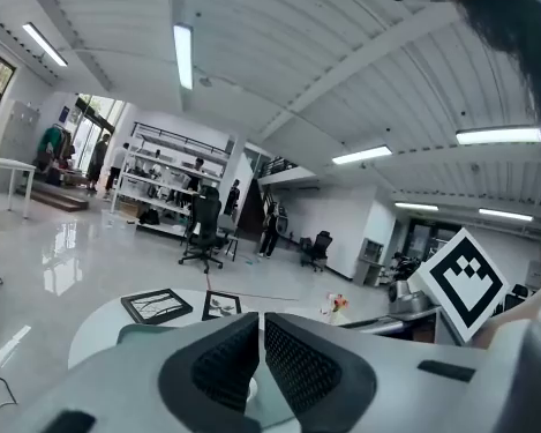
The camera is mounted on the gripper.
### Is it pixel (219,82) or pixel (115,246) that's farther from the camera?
Pixel (219,82).

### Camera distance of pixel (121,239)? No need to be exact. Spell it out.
Seven feet.

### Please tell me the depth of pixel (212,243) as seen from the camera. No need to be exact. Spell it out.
Seven feet.

